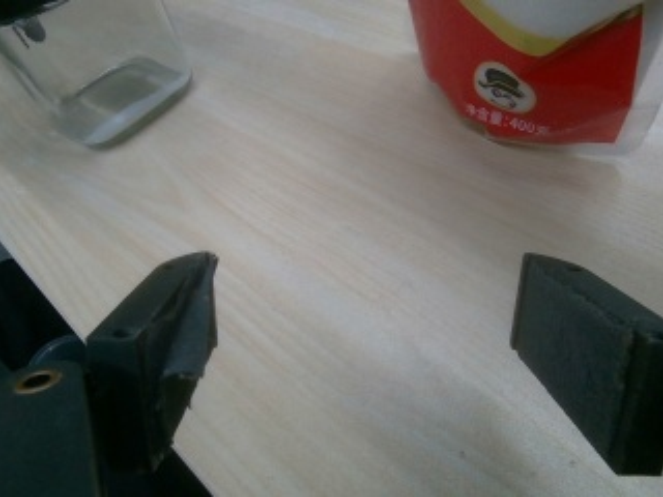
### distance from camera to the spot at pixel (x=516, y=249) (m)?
0.16

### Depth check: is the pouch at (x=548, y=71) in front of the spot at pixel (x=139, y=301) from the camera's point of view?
No

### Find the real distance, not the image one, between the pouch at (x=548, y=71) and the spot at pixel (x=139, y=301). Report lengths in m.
0.14

